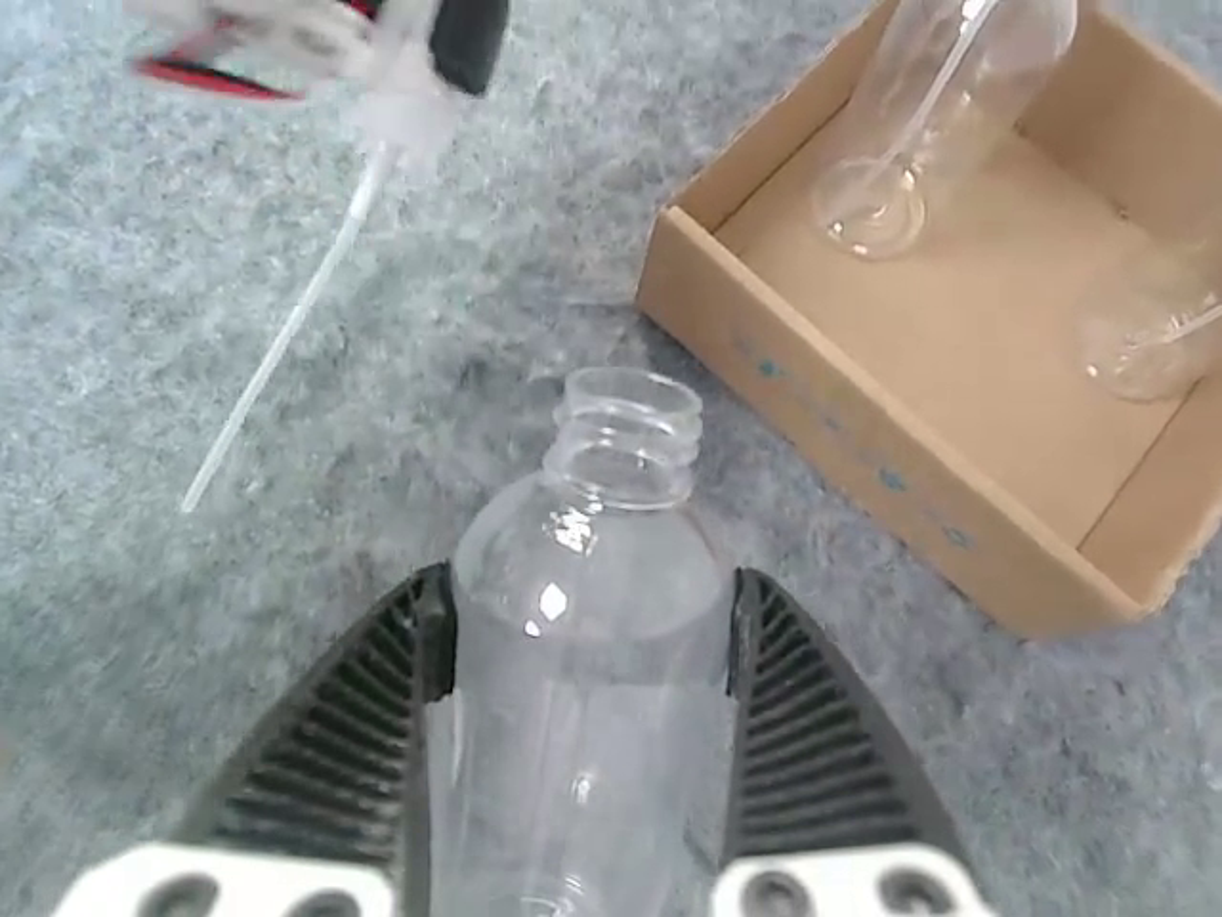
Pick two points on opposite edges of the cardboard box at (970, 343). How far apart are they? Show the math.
Actual size ≈ 16.2 cm
Endpoints: (841, 486), (1205, 86)
Apparent size = √((1205 − 841)² + (486 − 86)²) = 541 px
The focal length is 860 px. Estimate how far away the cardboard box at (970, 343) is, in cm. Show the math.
Depth = focal length × actual size / apparent size = 860 × 16.2 / 541 = 25.8 cm
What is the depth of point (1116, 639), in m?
0.254
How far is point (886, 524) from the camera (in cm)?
25.7
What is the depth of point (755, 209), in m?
0.287
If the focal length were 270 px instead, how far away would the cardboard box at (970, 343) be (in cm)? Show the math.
Depth = focal length × actual size / apparent size = 270 × 16.2 / 541 = 8.1 cm
